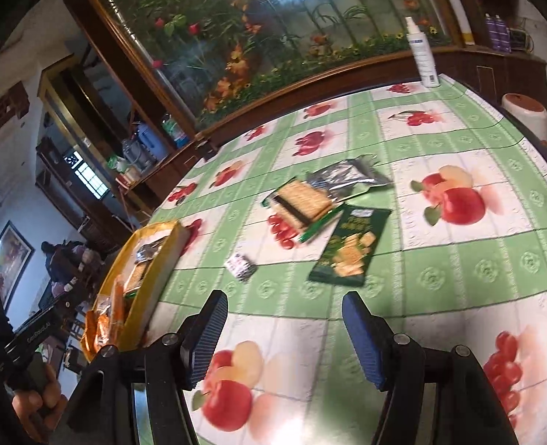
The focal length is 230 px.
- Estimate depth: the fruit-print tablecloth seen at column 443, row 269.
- The depth is 13.6 centimetres.
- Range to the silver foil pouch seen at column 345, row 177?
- That's 23.8 centimetres.
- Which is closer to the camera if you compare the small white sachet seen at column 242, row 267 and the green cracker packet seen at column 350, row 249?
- Should be the green cracker packet.
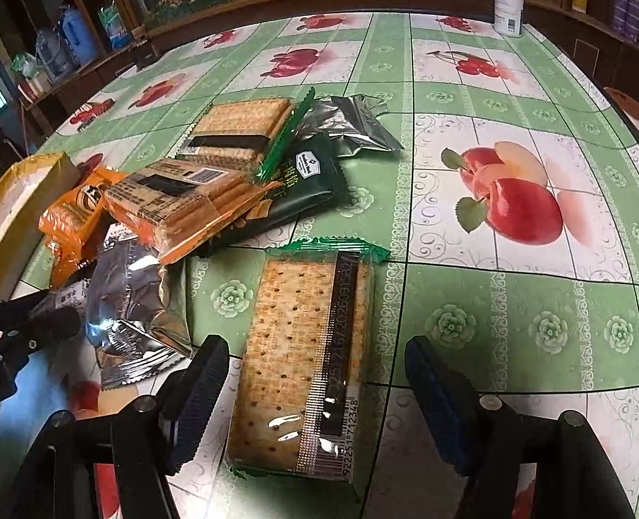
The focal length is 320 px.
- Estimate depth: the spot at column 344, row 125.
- The depth is 17.9 centimetres.
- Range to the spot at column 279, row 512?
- That's 9.3 centimetres.
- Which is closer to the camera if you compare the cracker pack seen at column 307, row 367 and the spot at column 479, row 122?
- Should be the cracker pack seen at column 307, row 367.
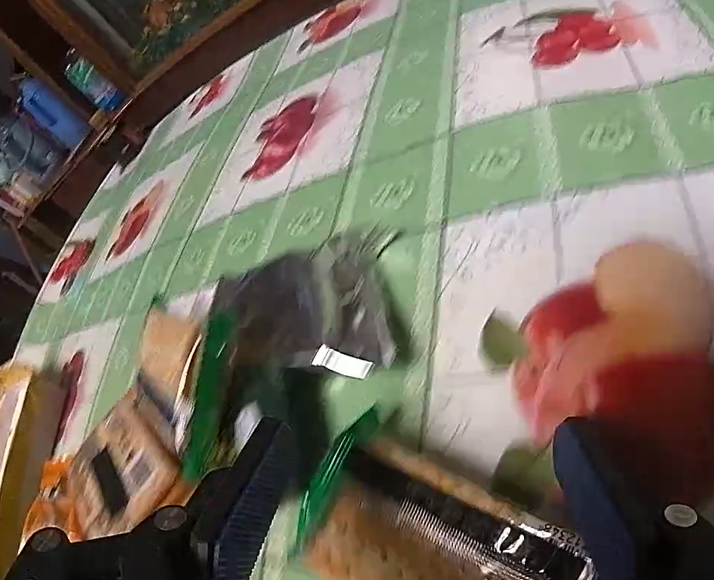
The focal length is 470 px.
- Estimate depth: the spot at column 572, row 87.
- The depth is 18.4 centimetres.
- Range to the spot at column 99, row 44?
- That's 118.8 centimetres.
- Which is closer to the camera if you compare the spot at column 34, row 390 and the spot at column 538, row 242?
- Should be the spot at column 538, row 242.
